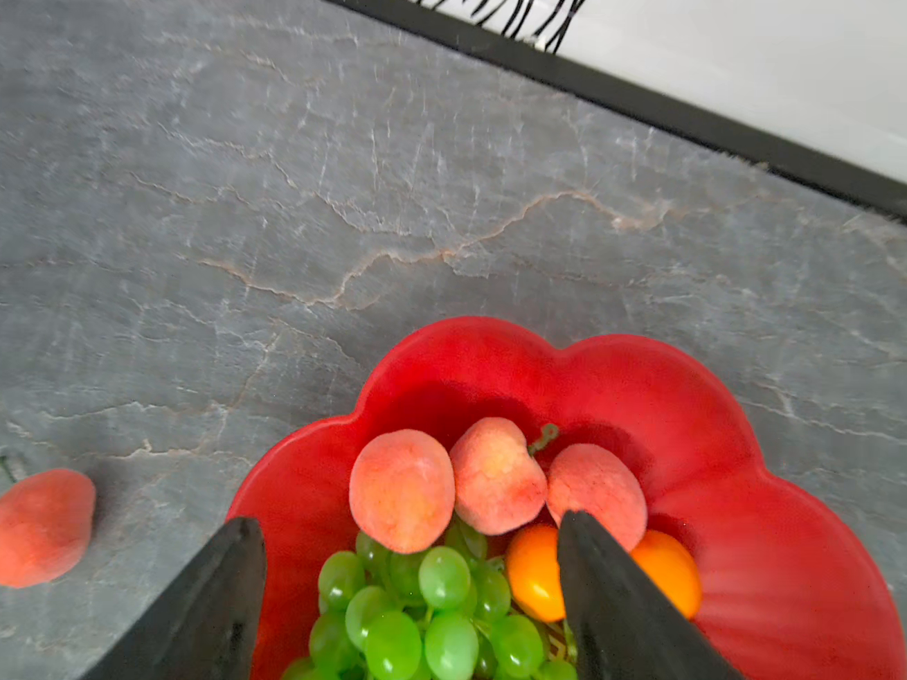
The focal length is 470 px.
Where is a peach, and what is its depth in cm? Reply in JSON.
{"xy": [402, 477], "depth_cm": 17.0}
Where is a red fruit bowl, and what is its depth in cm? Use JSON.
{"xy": [799, 615], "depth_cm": 17.5}
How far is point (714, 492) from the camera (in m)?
0.192
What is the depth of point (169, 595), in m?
0.072
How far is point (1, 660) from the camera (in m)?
0.215
